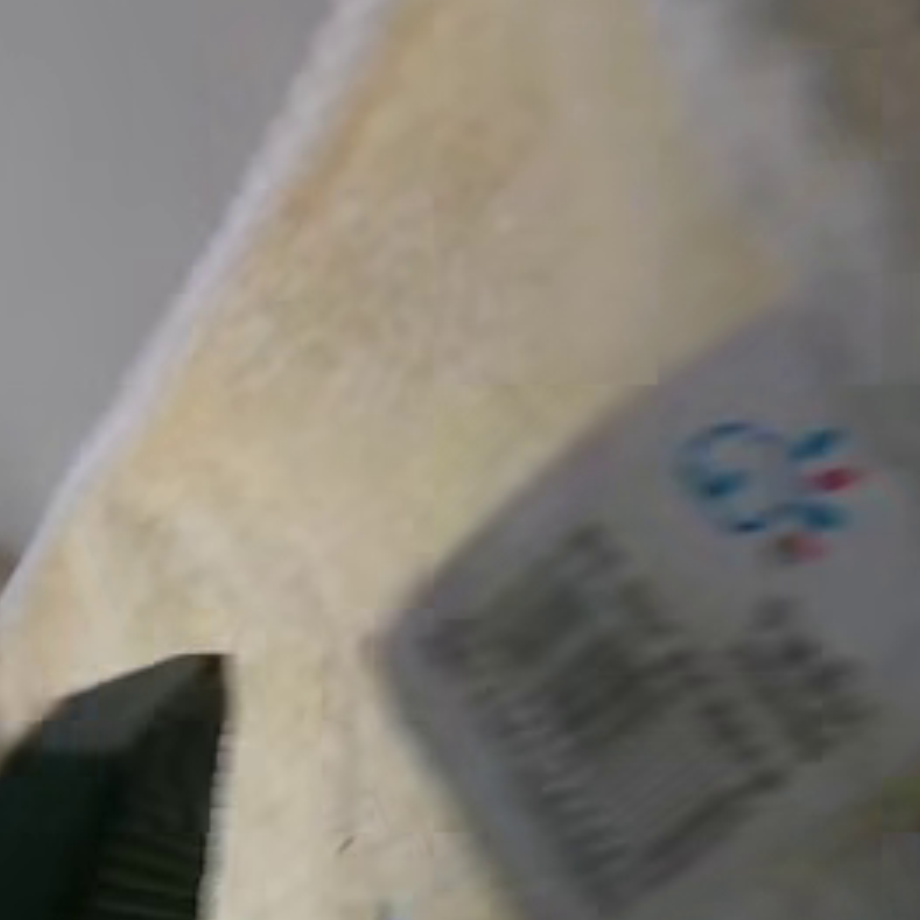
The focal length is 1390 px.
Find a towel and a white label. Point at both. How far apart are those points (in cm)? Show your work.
Towel: pixel (421, 246), depth ≈ 14.0 cm
White label: pixel (718, 631), depth ≈ 8.5 cm
Difference across the image ≈ 4.0 cm
Depth difference = 14.0 - 8.5 = 5.5 cm
Distance = sqrt(difference across the image^2 + depth difference^2) = sqrt(4.0^2 + 5.5^2) = 6.8 cm
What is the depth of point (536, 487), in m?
0.10
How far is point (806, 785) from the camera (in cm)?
8.1
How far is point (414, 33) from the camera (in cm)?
13.8
